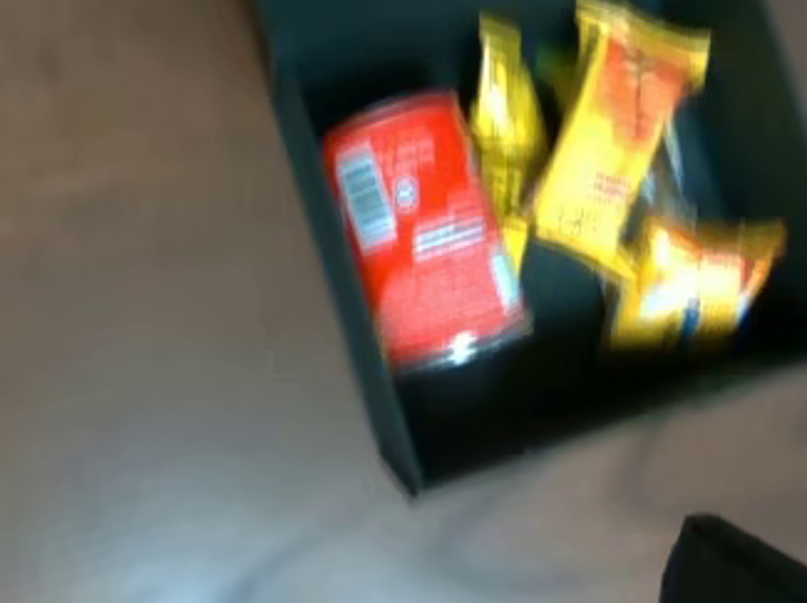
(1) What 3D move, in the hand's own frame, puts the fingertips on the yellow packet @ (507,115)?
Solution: Right: 3.8 inches; down: 1.0 inches; forward: 11.0 inches.
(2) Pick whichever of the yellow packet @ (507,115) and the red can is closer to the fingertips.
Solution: The red can.
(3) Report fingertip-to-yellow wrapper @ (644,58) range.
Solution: ~12.5 inches.
